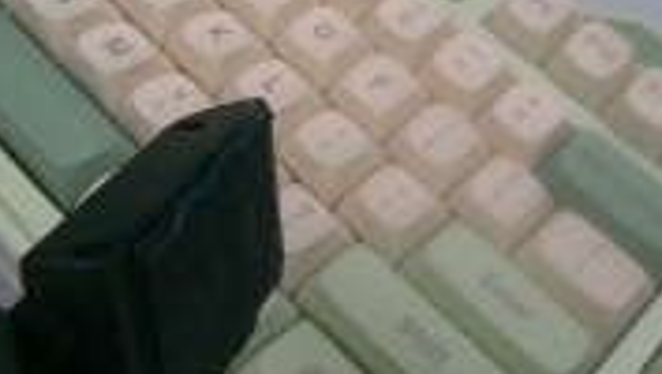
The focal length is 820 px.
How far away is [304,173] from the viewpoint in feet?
0.573

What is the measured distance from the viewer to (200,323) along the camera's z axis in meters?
0.082

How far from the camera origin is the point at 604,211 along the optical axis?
16.8 centimetres

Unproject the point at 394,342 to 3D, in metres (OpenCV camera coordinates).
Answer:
(0.012, 0.028, 0.152)

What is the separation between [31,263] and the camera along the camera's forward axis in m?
0.072

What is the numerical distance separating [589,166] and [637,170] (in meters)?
0.011

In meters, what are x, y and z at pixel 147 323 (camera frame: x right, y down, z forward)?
(-0.015, 0.011, 0.074)

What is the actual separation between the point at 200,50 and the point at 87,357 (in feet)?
0.404

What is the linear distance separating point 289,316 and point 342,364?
1.4 cm

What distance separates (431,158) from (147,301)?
0.110 m

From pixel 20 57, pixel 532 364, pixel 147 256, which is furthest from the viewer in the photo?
pixel 20 57

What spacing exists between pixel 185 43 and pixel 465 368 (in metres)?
0.095

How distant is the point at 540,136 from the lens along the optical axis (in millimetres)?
177

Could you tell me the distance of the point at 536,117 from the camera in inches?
7.06

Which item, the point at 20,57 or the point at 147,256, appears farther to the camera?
the point at 20,57

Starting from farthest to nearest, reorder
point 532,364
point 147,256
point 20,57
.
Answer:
point 20,57 → point 532,364 → point 147,256

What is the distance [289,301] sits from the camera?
16.0 cm

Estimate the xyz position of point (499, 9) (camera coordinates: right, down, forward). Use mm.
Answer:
(42, -45, 199)

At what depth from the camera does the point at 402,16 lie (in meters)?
0.194

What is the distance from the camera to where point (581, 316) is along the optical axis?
16.0cm

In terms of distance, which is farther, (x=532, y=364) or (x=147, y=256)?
(x=532, y=364)

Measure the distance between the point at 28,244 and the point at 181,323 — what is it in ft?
0.330
